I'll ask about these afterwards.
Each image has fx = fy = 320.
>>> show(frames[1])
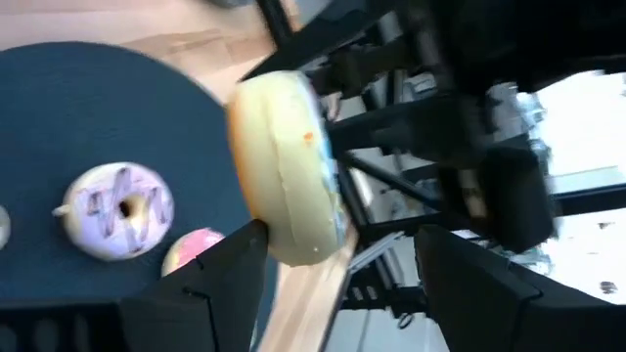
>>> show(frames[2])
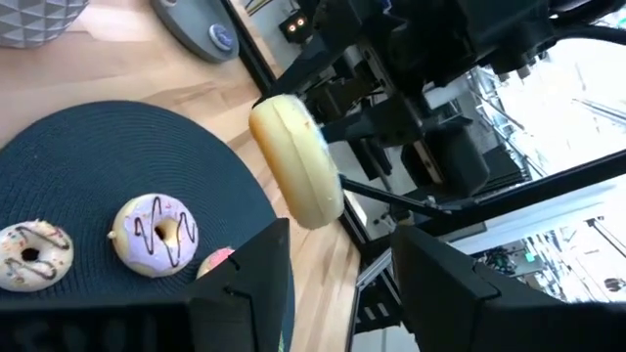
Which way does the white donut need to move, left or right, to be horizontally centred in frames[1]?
right
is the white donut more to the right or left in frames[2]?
left
